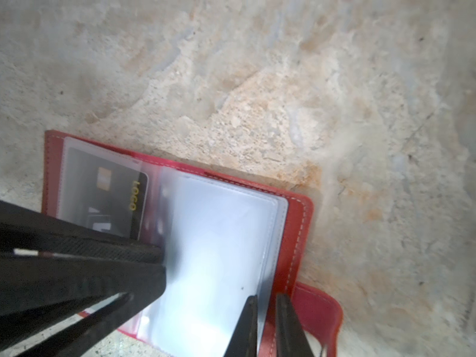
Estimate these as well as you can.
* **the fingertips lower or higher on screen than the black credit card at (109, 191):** lower
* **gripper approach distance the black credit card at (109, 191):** 0.047 m
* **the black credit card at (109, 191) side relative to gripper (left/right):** left
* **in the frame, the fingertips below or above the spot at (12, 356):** above
